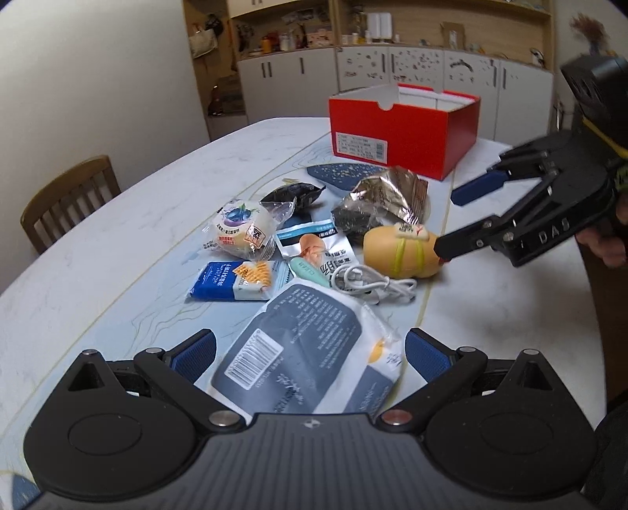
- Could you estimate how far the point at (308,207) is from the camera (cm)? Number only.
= 37.5
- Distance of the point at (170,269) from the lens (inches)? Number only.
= 12.0
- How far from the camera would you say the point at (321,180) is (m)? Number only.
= 0.436
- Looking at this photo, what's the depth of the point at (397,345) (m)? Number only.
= 0.180
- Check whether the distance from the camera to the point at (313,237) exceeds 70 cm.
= No
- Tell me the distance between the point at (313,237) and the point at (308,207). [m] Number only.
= 0.096
